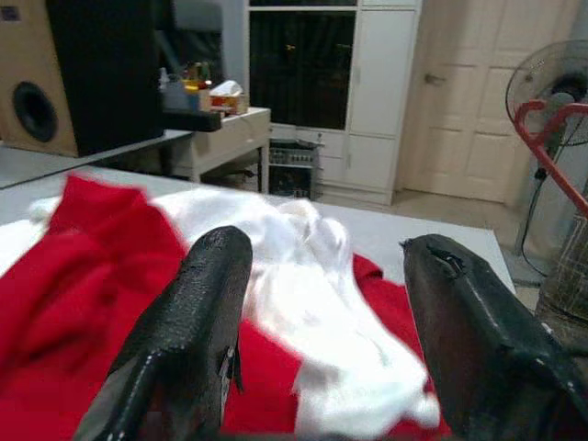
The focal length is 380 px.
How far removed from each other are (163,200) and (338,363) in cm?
18.8

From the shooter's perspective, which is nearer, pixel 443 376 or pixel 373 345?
pixel 443 376

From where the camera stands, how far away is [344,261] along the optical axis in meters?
0.32

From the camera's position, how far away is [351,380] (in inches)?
8.26

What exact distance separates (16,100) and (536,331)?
924 millimetres

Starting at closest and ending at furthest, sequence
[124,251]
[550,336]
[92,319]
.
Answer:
[550,336], [92,319], [124,251]

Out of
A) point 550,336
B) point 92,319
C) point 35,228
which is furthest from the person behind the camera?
point 35,228

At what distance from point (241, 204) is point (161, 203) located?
0.07 m

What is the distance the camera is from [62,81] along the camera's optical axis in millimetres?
664

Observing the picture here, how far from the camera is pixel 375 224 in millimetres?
487

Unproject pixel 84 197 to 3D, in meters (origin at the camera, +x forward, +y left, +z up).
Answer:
(0.253, 0.145, 0.016)

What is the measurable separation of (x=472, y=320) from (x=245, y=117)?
1.22 metres

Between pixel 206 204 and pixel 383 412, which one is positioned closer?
pixel 383 412

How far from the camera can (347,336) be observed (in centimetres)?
23.6

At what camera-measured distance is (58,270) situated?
0.19 meters

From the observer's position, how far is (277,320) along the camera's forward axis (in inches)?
9.33

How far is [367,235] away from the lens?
45.5 cm

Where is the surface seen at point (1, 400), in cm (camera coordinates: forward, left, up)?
(14.1, 11.2, -6.8)

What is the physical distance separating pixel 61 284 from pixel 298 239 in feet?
0.54

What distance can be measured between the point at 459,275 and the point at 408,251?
0.089 ft

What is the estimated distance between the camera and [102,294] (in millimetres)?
194

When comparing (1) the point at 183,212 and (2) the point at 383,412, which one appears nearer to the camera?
(2) the point at 383,412

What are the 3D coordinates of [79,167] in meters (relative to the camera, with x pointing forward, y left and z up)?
(0.681, 0.400, 0.100)
